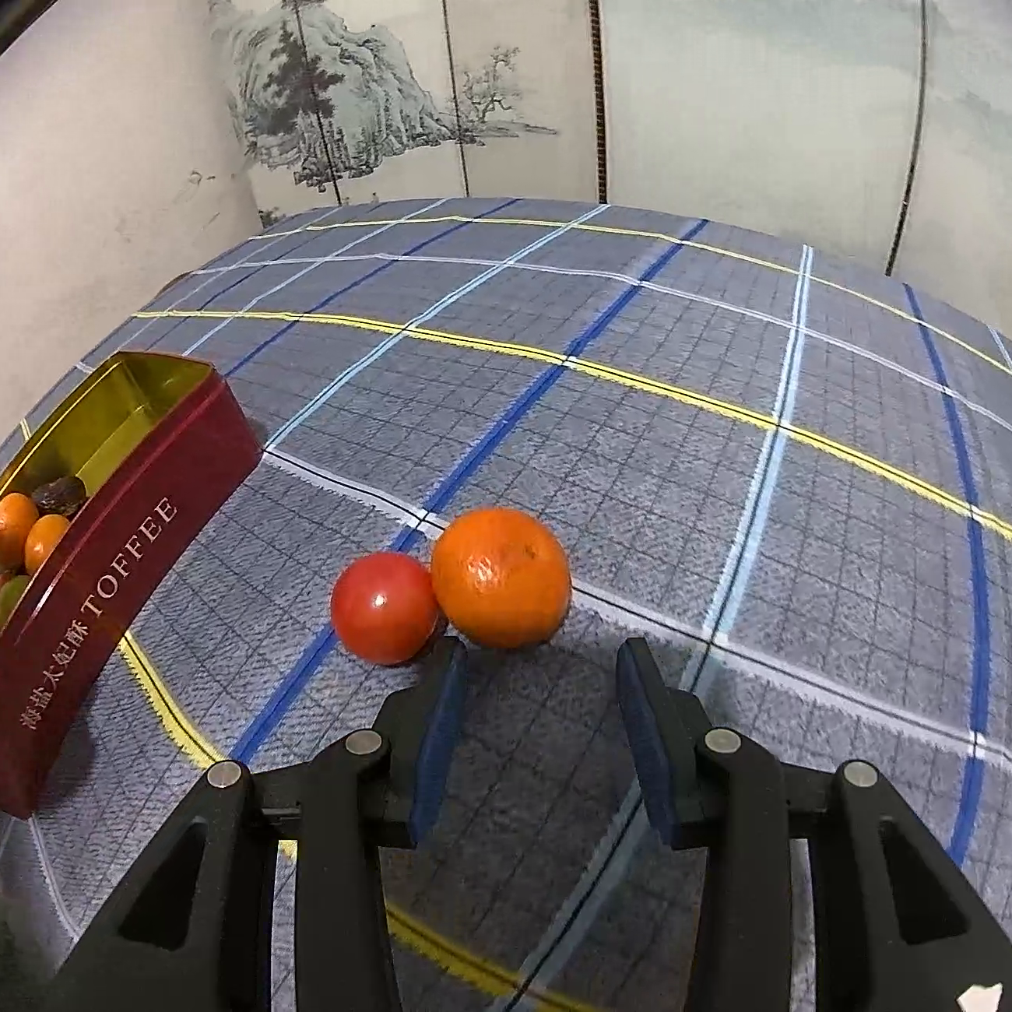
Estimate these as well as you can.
### Quick one: the small orange seen at (497, 567) wider than 90 mm? True or false?
false

### From the red fruit seen at (385, 613), in which camera directions and by how much does the small orange seen at (497, 567) lie? Left/right, up/down, forward/back please. Answer in millimetres. Use signs: + is right and down and forward.
[29, -12, -1]

